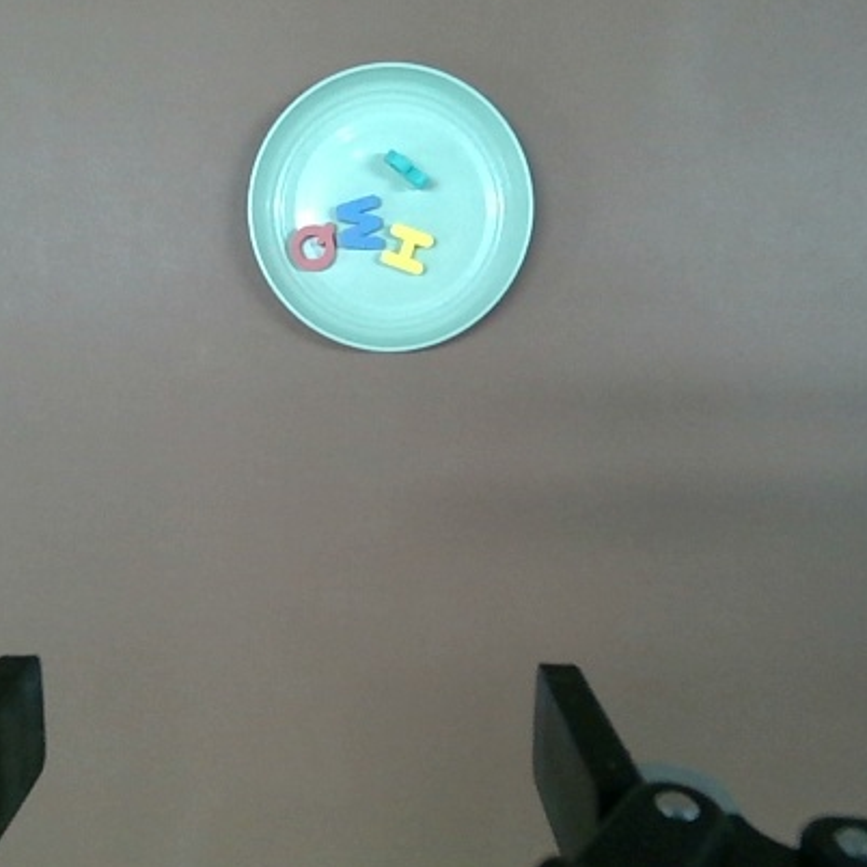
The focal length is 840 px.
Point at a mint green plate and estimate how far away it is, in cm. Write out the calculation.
Position in the image: (320, 162)
Opposite edges: (390, 63), (390, 350)
Size in the image = 350 - 63 = 287 px
True size ≈ 19.9 cm
Distance = focal length * true size / size in the image = 840 * 19.9 / 287 = 58.2 cm
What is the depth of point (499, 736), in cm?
65.7
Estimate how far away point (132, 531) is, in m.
0.641
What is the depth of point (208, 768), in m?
0.663
